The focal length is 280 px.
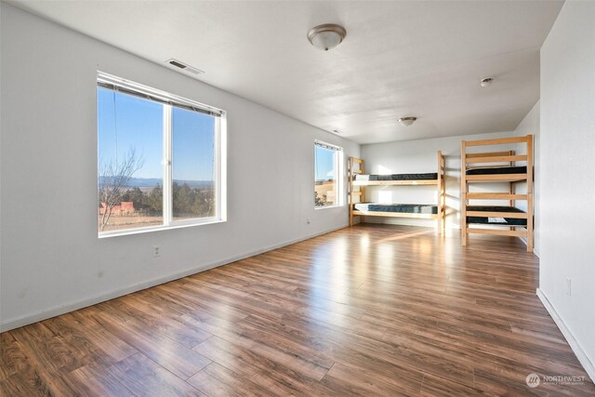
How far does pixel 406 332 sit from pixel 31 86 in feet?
9.84

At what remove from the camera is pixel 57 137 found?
2.03 meters

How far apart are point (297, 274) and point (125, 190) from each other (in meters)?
1.85

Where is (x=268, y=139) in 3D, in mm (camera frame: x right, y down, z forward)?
(-431, -862, 4098)

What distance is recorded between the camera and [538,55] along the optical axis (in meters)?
2.44

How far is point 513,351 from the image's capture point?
1.54 m

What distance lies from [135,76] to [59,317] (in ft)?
6.64

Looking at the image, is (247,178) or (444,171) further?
(444,171)

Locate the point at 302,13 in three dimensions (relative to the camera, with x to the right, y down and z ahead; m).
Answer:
(0.03, -1.25, 1.88)

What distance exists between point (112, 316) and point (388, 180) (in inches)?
220

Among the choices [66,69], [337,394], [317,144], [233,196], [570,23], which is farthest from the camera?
[317,144]

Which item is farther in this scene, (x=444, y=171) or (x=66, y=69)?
(x=444, y=171)

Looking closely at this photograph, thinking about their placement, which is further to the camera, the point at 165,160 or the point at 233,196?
the point at 233,196

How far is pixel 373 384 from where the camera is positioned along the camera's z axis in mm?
1304

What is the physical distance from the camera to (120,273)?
7.85ft

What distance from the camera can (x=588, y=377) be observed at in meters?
1.34

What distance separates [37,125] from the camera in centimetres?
194

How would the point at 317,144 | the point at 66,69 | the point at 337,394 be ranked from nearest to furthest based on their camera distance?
the point at 337,394 < the point at 66,69 < the point at 317,144

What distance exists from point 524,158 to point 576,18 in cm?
296

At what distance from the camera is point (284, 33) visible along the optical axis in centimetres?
214

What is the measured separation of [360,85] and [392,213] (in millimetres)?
3575

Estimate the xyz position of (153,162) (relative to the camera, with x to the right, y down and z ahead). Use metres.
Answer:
(-1.42, -0.36, 2.76)

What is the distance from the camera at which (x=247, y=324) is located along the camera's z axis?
1.89 m
